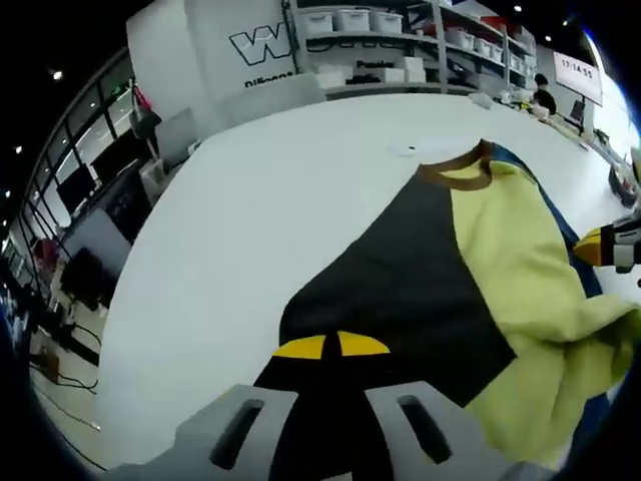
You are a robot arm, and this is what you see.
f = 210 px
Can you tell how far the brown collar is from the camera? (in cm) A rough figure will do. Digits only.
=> 22
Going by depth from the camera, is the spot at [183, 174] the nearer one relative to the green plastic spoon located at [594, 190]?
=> not found
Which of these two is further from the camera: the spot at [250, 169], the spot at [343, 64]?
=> spot at [343, 64]
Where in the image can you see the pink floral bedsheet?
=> pink floral bedsheet not found
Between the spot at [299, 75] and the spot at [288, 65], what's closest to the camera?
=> spot at [299, 75]
